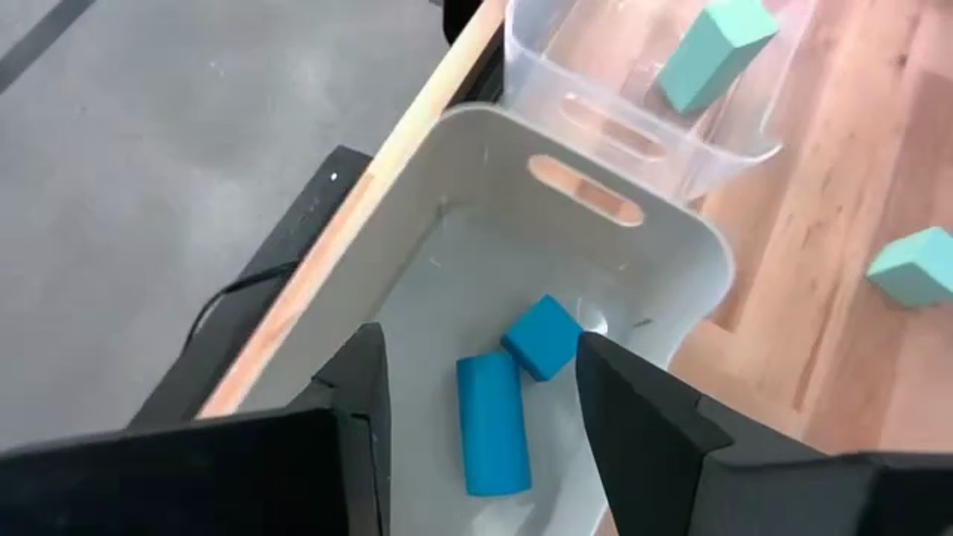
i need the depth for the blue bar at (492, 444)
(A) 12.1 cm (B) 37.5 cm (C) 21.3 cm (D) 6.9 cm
(C)
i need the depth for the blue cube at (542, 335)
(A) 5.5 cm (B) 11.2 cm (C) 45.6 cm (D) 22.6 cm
(D)
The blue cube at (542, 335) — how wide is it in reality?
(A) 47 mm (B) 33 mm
(B)
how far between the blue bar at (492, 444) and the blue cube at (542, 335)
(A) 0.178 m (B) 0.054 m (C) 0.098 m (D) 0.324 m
(B)
